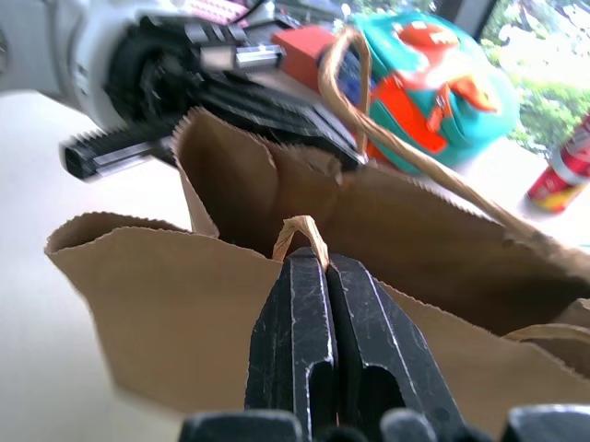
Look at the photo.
What distance separates the point at <180, 264> from the point at <508, 343>? Give it in mm. Roughly is fine. Leave out the unit.
=> 103
depth check: the point at <180, 264> vs the point at <579, 210>, which is farther
=> point at <579, 210>
How far away does the point at <211, 77> sit from the point where this was shot? Give it in mm. Roughly is fine. Leave out the unit.
=> 152
